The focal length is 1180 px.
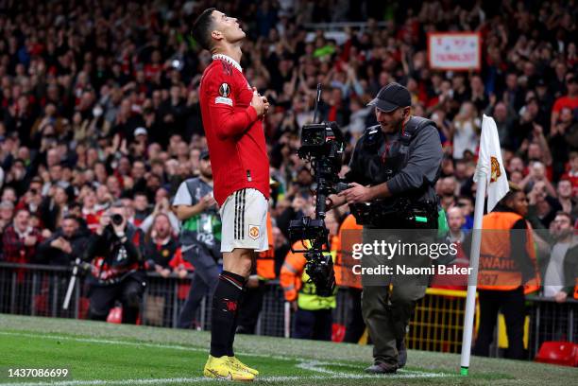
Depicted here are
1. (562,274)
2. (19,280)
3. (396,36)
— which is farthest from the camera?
(396,36)

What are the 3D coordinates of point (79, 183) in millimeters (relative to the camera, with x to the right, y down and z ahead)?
(-3679, -174, 20828)

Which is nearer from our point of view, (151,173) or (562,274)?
(562,274)

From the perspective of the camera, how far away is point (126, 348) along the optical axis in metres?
9.93

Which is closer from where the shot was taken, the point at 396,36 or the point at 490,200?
the point at 490,200

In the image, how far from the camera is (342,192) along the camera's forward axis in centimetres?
843

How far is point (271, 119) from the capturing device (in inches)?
822

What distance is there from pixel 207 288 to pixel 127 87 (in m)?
11.2

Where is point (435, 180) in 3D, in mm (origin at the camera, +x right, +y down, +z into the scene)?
(1079, -94, 8703)

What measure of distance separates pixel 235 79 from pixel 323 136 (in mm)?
729

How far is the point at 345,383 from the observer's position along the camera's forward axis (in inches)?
304

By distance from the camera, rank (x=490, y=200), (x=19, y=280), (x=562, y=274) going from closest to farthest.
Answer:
(x=490, y=200)
(x=562, y=274)
(x=19, y=280)

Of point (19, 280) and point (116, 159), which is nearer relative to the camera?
point (19, 280)

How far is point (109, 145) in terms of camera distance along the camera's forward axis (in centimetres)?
2273

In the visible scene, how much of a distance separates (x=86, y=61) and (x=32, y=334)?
15610 millimetres

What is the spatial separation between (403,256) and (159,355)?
7.33 ft

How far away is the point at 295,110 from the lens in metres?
20.6

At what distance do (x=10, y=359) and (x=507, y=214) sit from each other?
646 cm

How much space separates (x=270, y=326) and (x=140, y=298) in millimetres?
1778

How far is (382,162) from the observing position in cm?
885

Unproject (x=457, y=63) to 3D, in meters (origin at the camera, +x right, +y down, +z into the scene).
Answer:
(2.70, -2.07, 18.98)

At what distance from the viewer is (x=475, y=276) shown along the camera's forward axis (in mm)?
8781

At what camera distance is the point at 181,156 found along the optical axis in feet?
65.5
